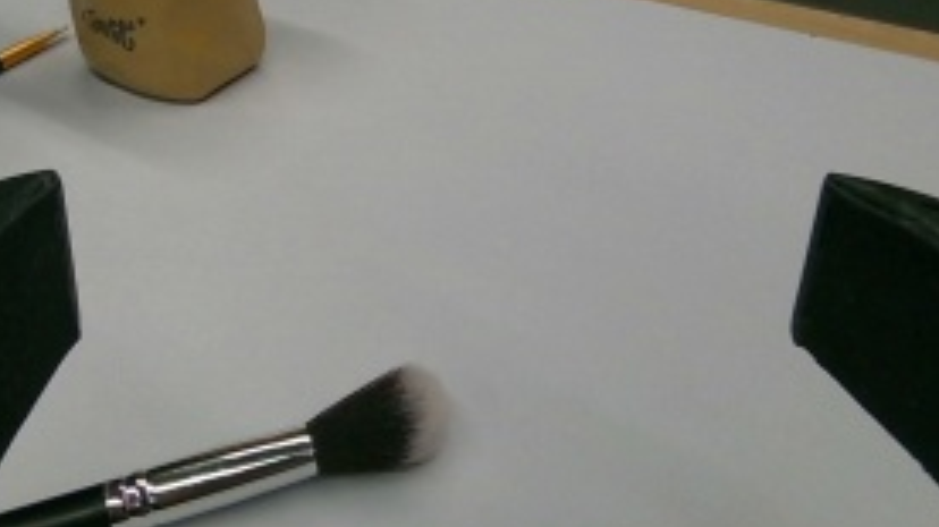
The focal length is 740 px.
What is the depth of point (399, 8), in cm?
39.7
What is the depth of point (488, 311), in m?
0.218
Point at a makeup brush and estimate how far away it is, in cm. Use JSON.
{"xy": [375, 433], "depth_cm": 16.8}
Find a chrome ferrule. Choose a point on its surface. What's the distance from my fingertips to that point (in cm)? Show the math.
Where the fingertips would meet: at (424, 209), depth: about 11.2 cm
Chrome ferrule: at (233, 474), depth: about 16.2 cm
Ahead = object depth - fingertip depth = 16.2 - 11.2 = 5.0 cm
Right of the fingertips: about -3.8 cm
Down from the fingertips: about 6.1 cm
Total distance = sqrt(ahead^2 + right^2 + down^2) = sqrt(5.0^2 + (-3.8)^2 + 6.1^2) = 8.8 cm
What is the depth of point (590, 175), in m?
0.274
